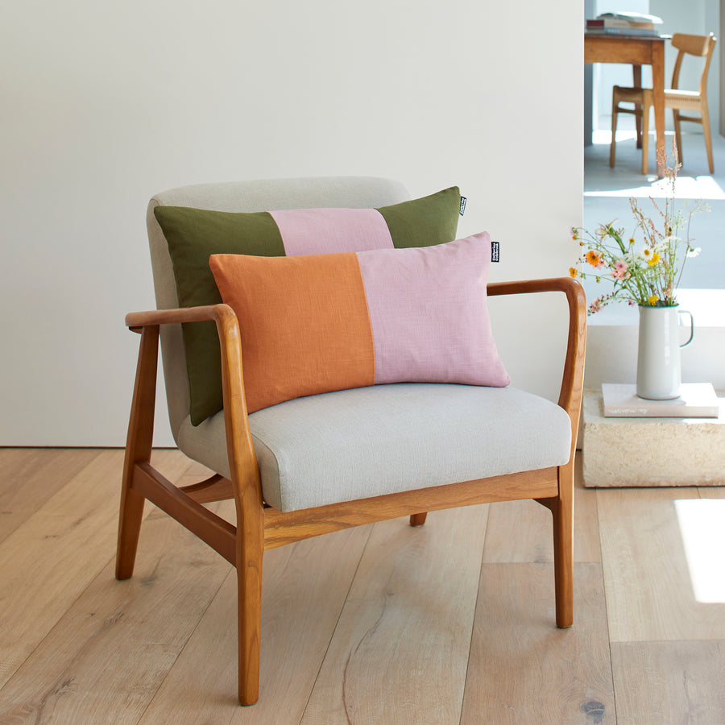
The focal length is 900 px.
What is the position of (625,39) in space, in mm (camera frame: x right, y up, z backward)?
(786, 965, -2703)

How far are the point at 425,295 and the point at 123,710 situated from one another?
88 cm

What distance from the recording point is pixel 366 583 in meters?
1.90

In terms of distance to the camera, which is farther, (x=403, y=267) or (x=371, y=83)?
(x=371, y=83)

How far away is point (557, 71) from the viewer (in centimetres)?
250

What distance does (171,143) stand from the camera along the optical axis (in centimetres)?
263

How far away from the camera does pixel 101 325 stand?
2.74m

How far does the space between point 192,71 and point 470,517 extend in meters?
1.47

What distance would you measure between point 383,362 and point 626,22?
1.63 meters

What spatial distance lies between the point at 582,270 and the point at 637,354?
0.32 meters

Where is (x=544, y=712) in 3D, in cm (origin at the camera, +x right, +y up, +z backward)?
(29, -55, -143)

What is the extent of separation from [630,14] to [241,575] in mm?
2098

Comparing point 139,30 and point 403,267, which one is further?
point 139,30

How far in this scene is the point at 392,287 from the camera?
1666 millimetres

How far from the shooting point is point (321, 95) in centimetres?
258

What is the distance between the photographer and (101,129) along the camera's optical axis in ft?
8.64

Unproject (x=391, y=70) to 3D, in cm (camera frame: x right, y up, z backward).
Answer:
(8, 82, -254)

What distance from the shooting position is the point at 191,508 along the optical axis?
1622 mm

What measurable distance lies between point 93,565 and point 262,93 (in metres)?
1.38

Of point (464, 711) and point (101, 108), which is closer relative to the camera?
point (464, 711)

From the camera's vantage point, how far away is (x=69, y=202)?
2.68 metres
